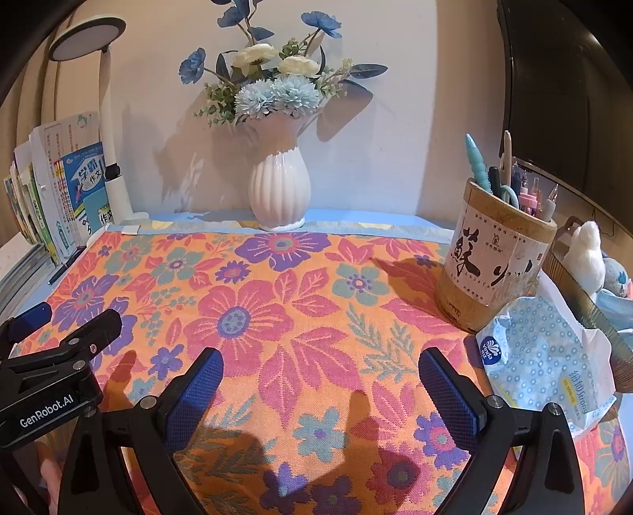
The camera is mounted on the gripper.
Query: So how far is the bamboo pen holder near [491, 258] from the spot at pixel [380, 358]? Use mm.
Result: 118 millimeters
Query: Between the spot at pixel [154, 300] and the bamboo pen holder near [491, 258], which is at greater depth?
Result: The spot at pixel [154, 300]
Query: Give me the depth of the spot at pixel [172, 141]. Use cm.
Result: 35.7 centimeters
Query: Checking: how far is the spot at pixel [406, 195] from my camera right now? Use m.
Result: 0.415 meters
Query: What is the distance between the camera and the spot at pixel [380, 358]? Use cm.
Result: 17.6 centimeters
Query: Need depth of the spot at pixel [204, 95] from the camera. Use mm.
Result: 308 millimeters
